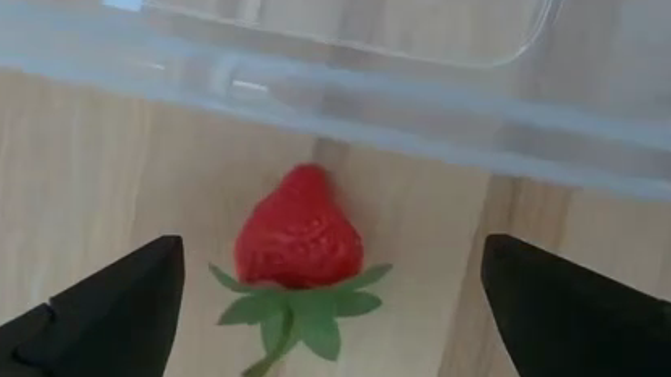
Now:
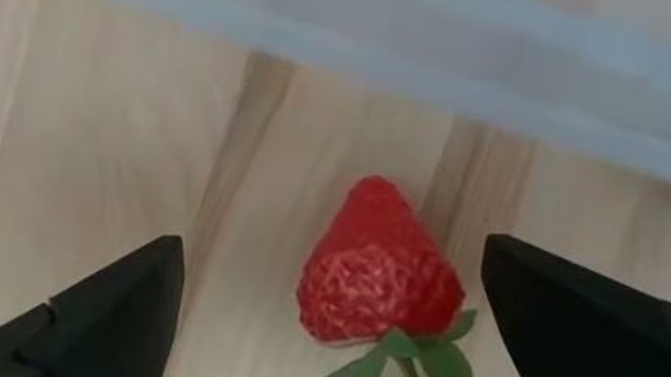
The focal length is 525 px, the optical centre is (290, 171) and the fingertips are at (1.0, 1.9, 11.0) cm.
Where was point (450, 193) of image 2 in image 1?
[501, 217]
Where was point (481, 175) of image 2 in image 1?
[525, 206]
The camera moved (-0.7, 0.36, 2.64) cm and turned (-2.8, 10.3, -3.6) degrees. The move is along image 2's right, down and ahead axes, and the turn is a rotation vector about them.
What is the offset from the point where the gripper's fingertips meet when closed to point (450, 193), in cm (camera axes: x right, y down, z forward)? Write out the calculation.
In image 1: (501, 217)
Lens distortion: small
With the camera's turn undone = (501, 217) rotated by (2.8, -10.3, 3.6) degrees = (395, 199)
Shift in x = 395 − 450 = -55 px
Pixels from centre = 395 − 290 = 105 px
Depth = (focal length × move right − pixels from centre × move ahead) / shift = (525 × (-0.7) − 105 × 2.64) / (-55) = (-367.5 − 277.2) / (-55) = -644.7 / (-55) = 11.7 cm
Right of the camera = (x − centre x) × depth / focal length = (450 − 290) × 11.7 / 525 = 3.6 cm
Down from the camera = (y − centre y) × depth / focal length = (193 − 171) × 11.7 / 525 = 0.5 cm
From the fingertips = (right, down, depth) − fingertips = (3.6, 0.5, 11.7) − (1.0, 1.9, 11.0) = (2.6, -1.4, 0.7) cm
Would the fingertips close on that exact spot? maybe
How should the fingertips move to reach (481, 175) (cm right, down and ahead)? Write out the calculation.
In image 1: (525, 206)
Lens distortion: small
With the camera's turn undone = (525, 206) rotated by (2.8, -10.3, 3.6) degrees = (417, 190)
Shift in x = 417 − 481 = -64 px
Pixels from centre = 417 − 290 = 127 px
Depth = (focal length × move right − pixels from centre × move ahead) / shift = (525 × (-0.7) − 127 × 2.64) / (-64) = (-367.5 − 335.28) / (-64) = -702.78 / (-64) = 11.0 cm
Right of the camera = (x − centre x) × depth / focal length = (481 − 290) × 11.0 / 525 = 4.0 cm
Down from the camera = (y − centre y) × depth / focal length = (175 − 171) × 11.0 / 525 = 0.1 cm
From the fingertips = (right, down, depth) − fingertips = (4.0, 0.1, 11.0) − (1.0, 1.9, 11.0) = (3.0, -1.8, 0.0) cm
Would the fingertips close on that exact spot? maybe
